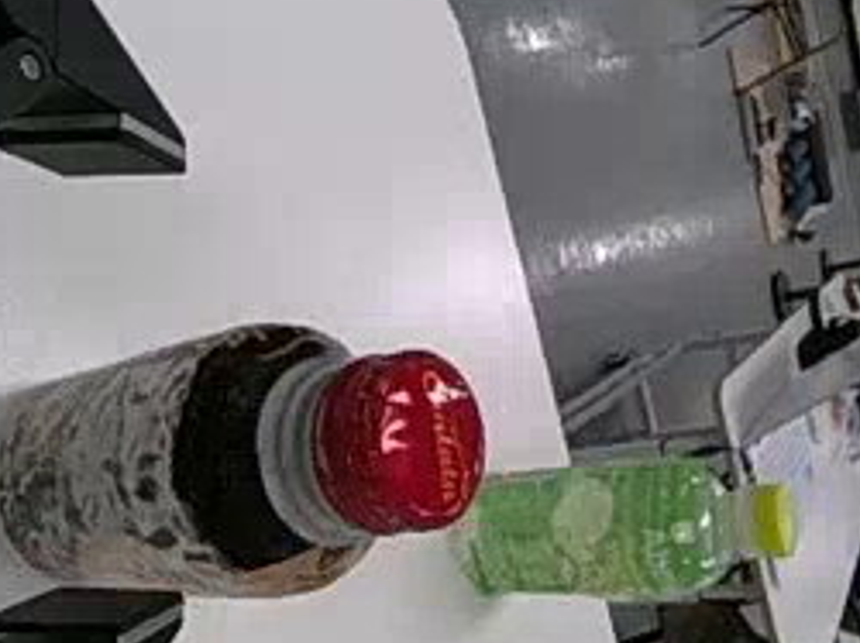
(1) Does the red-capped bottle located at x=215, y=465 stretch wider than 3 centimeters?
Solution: Yes.
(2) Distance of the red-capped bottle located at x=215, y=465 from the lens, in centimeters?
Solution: 14.8 centimeters.
